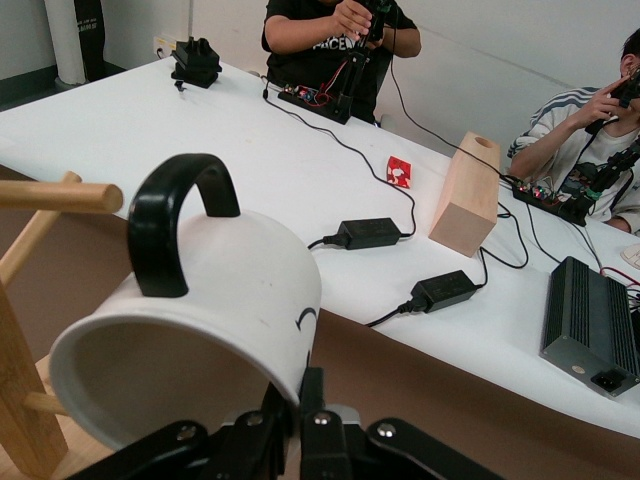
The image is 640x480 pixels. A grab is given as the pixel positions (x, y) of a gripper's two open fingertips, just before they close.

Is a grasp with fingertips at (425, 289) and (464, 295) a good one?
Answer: No

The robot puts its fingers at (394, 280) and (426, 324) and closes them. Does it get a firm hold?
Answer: No

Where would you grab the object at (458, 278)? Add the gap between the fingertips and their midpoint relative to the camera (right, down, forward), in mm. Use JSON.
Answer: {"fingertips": [[420, 275], [453, 316]], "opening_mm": 89, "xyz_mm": [186, 84, 636]}

